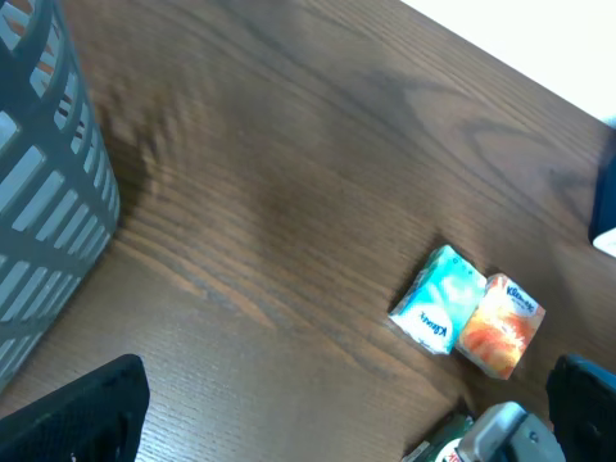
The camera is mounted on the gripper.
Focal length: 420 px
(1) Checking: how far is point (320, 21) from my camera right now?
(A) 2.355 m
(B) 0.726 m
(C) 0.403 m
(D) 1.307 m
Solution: C
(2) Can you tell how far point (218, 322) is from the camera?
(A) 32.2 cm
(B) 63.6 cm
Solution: A
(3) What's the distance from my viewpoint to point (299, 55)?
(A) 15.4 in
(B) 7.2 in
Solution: A
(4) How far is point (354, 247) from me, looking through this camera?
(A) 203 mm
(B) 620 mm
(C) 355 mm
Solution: C
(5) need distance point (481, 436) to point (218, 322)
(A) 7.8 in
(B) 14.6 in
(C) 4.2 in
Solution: A
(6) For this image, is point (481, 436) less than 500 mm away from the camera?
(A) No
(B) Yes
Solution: B
